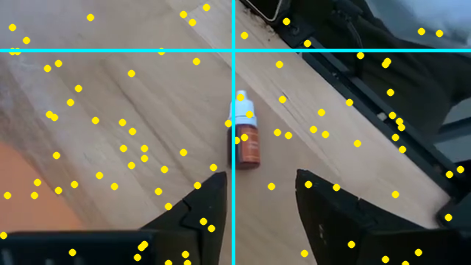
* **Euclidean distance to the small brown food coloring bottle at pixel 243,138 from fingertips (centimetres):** 3
